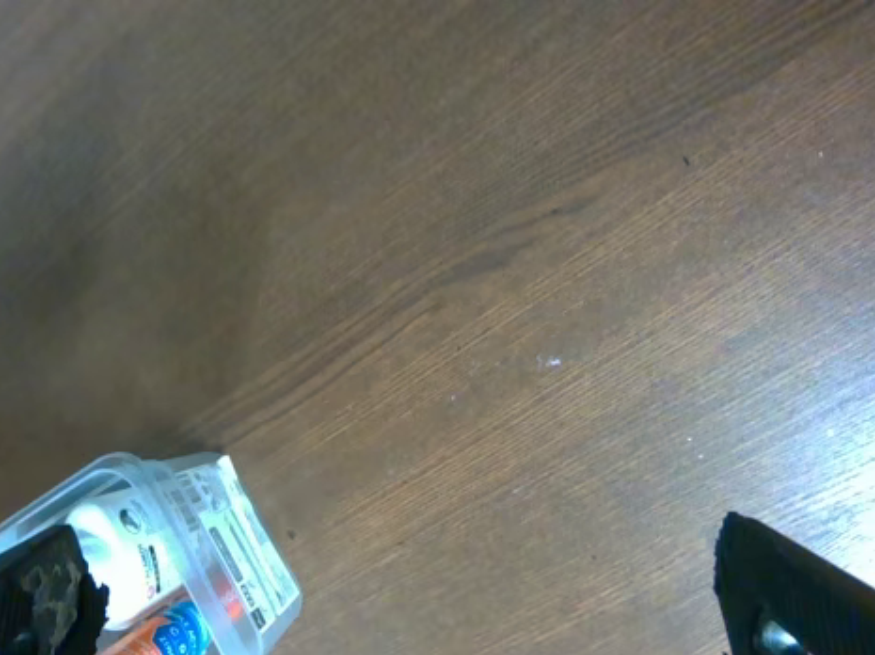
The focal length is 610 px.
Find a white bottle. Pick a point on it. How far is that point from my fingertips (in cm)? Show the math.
Where the fingertips would meet: at (375, 560), depth ≈ 9.5 cm
White bottle: at (132, 563), depth ≈ 28.8 cm
Ahead = object depth - fingertip depth = 28.8 - 9.5 = 19.3 cm
Right of the fingertips ≈ -11.5 cm
Down from the fingertips ≈ 7.3 cm
Total distance = √(ahead² + right² + down²) = √(19.3² + (-11.5)² + 7.3²) = 23.6 cm
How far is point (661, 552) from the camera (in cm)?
31.4
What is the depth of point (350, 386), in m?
0.359
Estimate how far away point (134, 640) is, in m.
0.267
